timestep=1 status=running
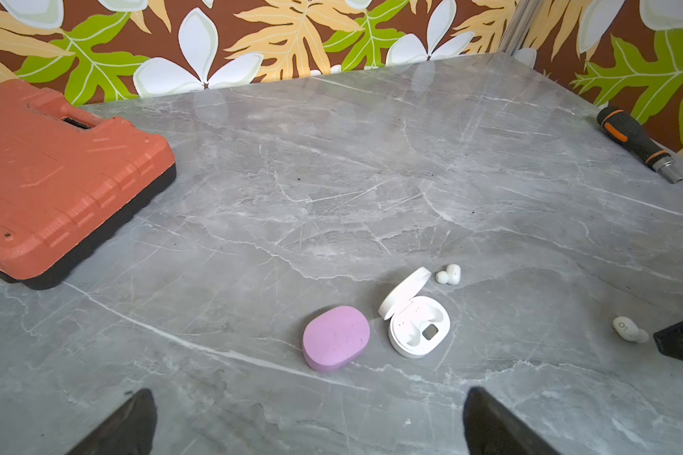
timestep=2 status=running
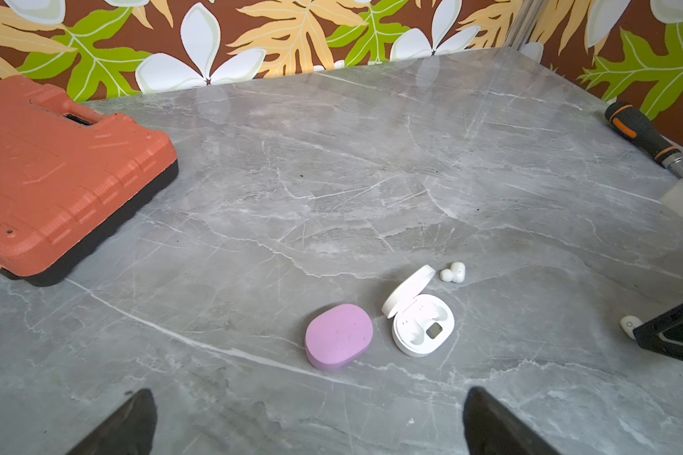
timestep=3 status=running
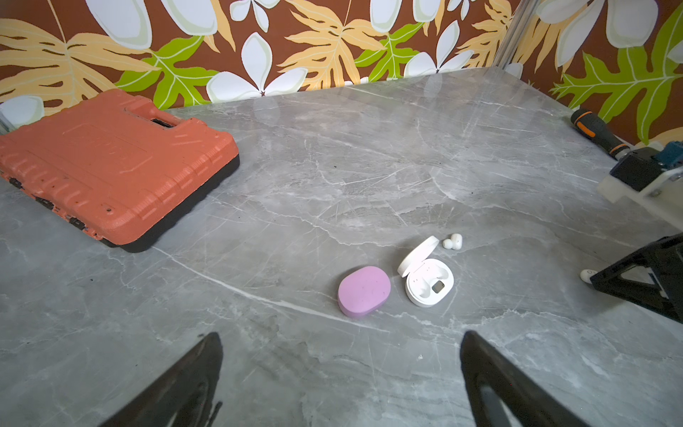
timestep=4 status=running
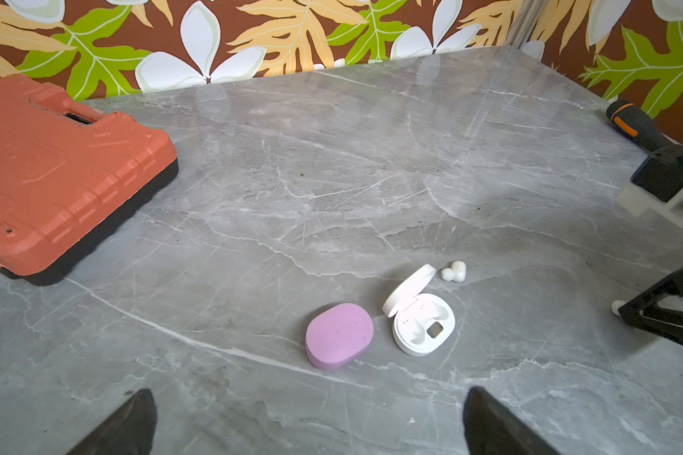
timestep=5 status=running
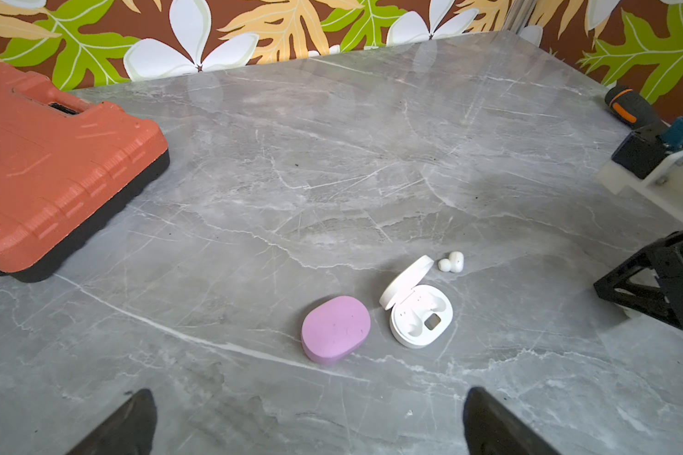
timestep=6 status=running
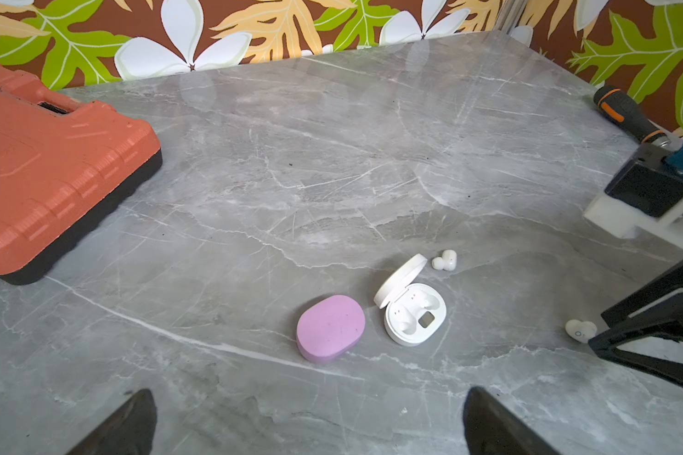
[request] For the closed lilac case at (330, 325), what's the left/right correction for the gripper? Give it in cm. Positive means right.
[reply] +2.0
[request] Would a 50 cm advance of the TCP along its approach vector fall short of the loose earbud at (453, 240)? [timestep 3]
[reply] no
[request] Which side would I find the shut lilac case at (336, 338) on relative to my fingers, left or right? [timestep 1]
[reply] right
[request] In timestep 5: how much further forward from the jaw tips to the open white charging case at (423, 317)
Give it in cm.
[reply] 14.4
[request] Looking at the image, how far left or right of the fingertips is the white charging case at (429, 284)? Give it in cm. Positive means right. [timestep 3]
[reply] +10.2
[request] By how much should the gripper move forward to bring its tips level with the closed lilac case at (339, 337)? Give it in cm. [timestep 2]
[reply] 12.7
